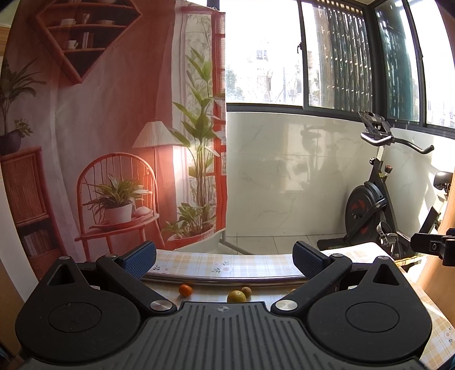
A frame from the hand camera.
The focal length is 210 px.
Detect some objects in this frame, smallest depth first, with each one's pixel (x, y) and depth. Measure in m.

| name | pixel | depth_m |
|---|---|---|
| yellow round fruit | [235, 296] | 0.456 |
| orange fruit | [185, 290] | 0.485 |
| yellow round fruit | [247, 291] | 0.498 |
| black exercise bike | [370, 216] | 1.112 |
| printed fabric curtain | [198, 124] | 1.124 |

